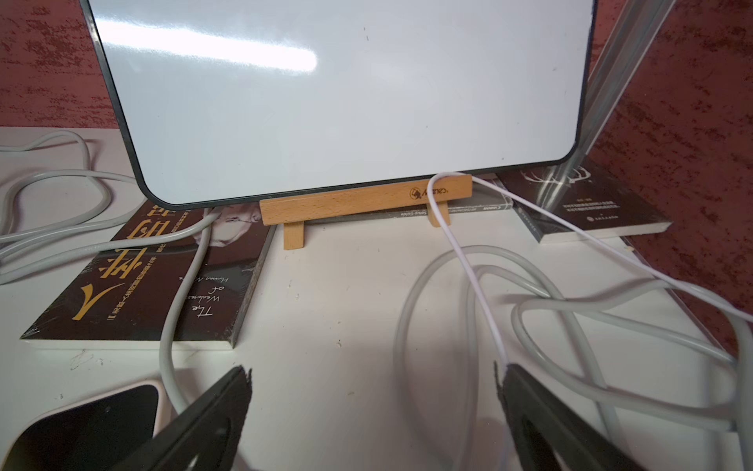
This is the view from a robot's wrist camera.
1. Compute the x-y correction (tool frame, no approach) needed to point the gripper at the phone.
Left by 16.5 cm and down by 7.8 cm
2. The book at (108,311) - right of the hand or not? Reply YES or NO.
NO
3. How much farther forward along the gripper's pointing direction is the phone than the fingertips?
2.2 cm
4. How far forward must the end effector still travel before its fingertips come level with the book at (108,311)?
8.8 cm
